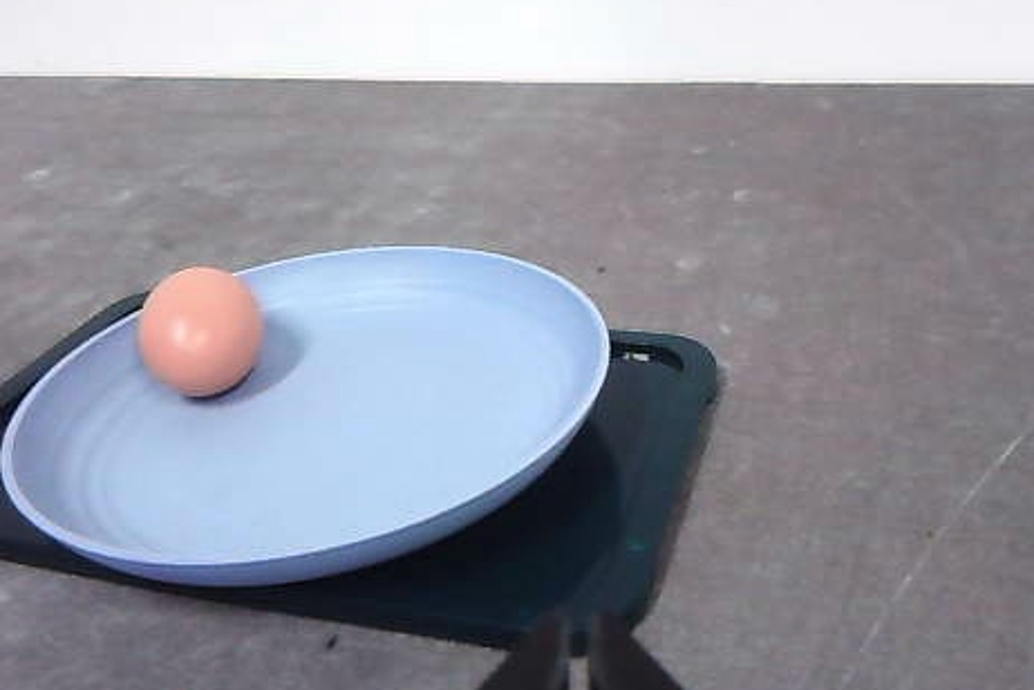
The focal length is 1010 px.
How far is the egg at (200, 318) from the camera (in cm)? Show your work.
True size: about 4.9 cm
Edges: (200, 267), (200, 395)
Size in pixels = 395 - 267 = 128 px
Depth = focal length * true size / size in pixels = 1010 * 4.9 / 128 = 38.7 cm
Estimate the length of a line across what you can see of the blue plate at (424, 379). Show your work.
True size: about 18.8 cm
Edges: (13, 501), (607, 332)
Size in pixels = sqrt((607 - 13)^2 + (501 - 332)^2) = 618 px
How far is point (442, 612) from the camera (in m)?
0.282
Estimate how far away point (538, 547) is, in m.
0.303
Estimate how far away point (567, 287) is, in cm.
37.6
